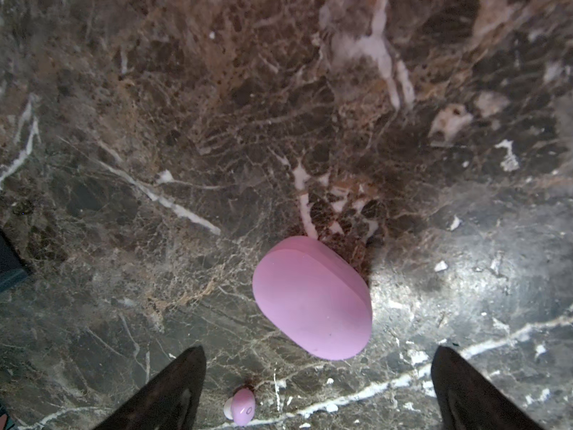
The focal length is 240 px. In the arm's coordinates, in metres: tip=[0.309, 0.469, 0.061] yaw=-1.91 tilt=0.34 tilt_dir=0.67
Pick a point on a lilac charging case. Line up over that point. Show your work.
Lilac charging case: at (311, 293)
Spot straight below the gripper: (325, 330)
Error right in the image ~ -0.007 m
Error up in the image ~ 0.017 m
Image right, in the arm's axes = (cos(yaw), sin(yaw)) = (cos(-1.91), sin(-1.91)) = (-0.333, -0.943)
Image up, in the arm's axes = (-sin(yaw), cos(yaw)) = (0.943, -0.333)
Move = error right * image right + error up * image up = -0.007 * (-0.333, -0.943) + 0.017 * (0.943, -0.333) = (0.018, 0.001) m
Target = tip + move = (0.309, 0.469) + (0.018, 0.001) = (0.327, 0.470) m
Length of the move = sqrt(0.018**2 + 0.001**2) = 0.018 m
Lined up before moving (within 0.02 m)? 0.018 < 0.02, so yes
